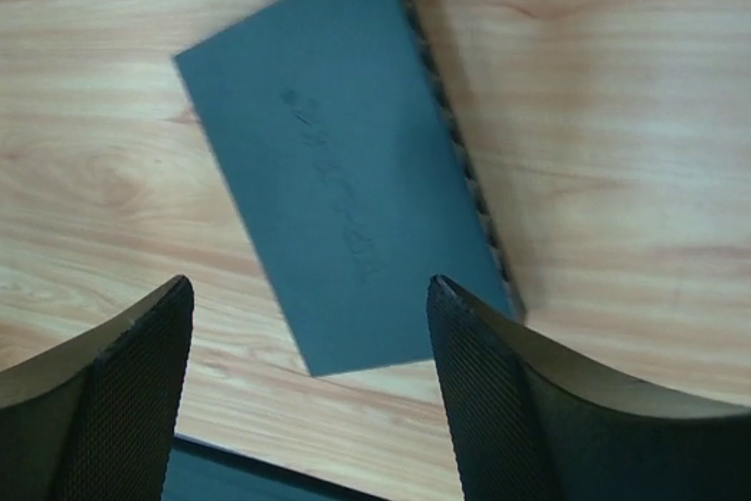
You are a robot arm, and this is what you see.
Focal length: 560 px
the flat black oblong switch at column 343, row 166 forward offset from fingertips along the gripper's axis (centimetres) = 7.6
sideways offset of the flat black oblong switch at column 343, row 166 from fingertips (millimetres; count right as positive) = 12
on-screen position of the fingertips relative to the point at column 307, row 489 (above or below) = above
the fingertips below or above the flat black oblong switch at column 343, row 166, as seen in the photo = below
